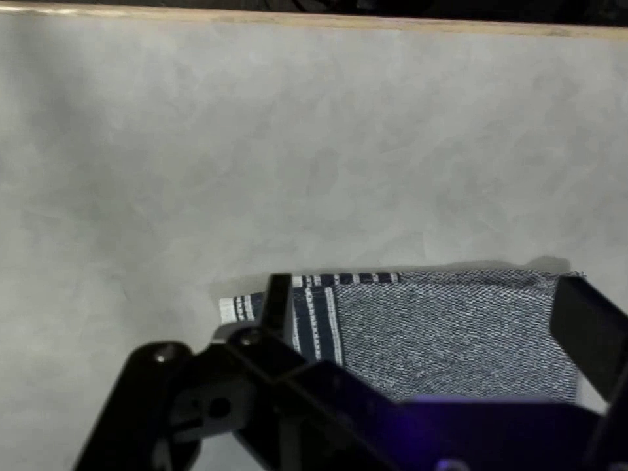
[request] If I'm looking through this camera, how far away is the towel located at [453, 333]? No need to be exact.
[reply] about 47 cm
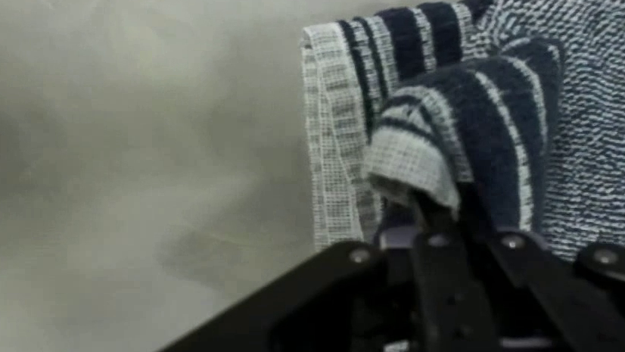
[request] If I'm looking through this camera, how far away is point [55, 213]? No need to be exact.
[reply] about 21 cm
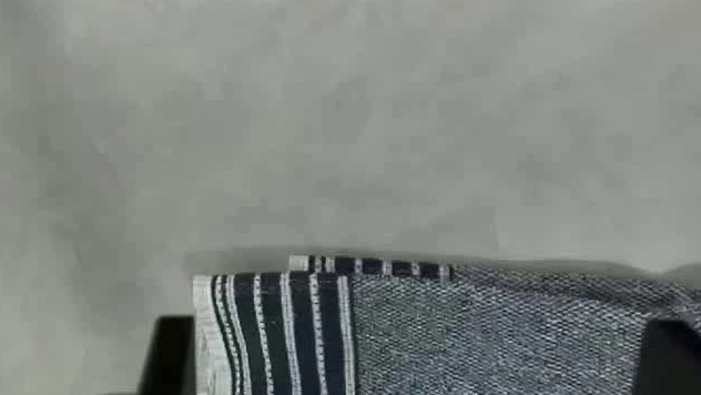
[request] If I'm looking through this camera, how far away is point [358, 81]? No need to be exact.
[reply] about 55 cm
